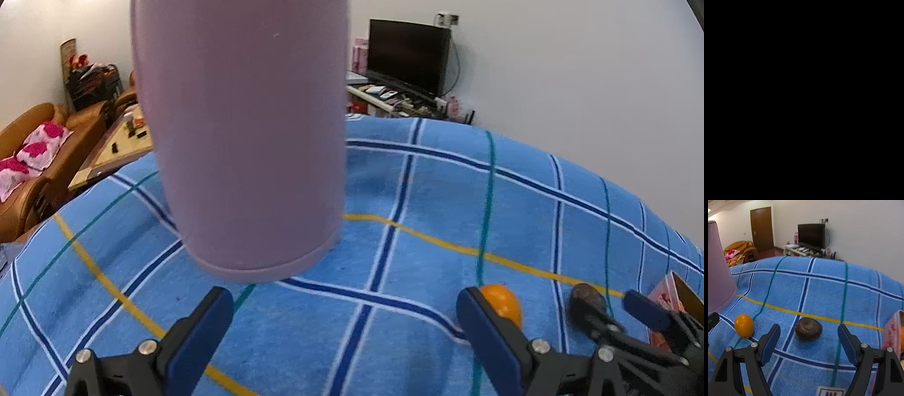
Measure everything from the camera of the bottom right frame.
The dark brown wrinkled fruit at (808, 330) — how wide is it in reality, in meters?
0.039 meters
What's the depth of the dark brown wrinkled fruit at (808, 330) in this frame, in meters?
0.128 meters
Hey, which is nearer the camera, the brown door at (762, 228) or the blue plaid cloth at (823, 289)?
The blue plaid cloth
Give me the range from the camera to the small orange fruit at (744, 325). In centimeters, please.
11.9 centimeters
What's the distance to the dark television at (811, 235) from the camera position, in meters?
1.448 meters
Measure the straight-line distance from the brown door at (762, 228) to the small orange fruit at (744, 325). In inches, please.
173.8 inches
